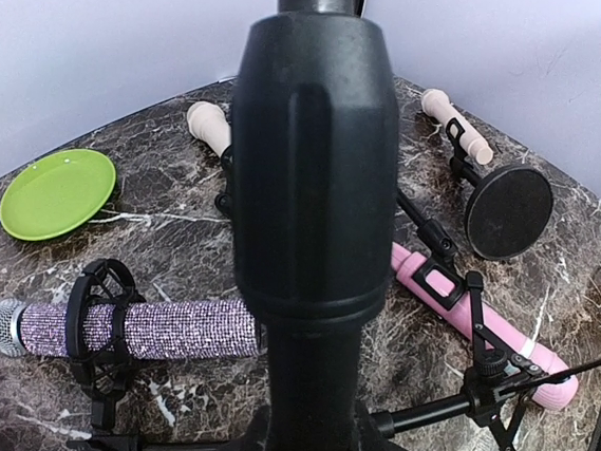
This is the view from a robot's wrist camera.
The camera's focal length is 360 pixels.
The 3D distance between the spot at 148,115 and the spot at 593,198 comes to 76 cm.
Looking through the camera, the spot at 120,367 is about 23 cm away.
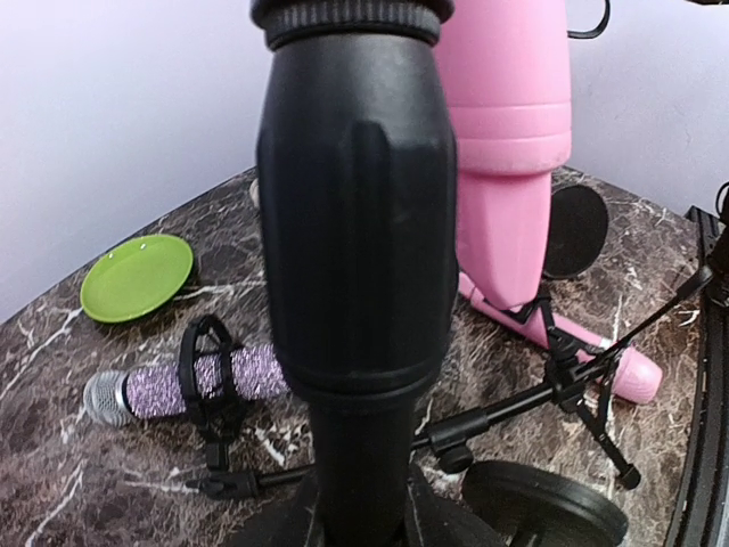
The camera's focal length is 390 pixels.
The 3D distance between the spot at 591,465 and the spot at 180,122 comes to 66 cm.
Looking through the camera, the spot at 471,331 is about 37 cm away.
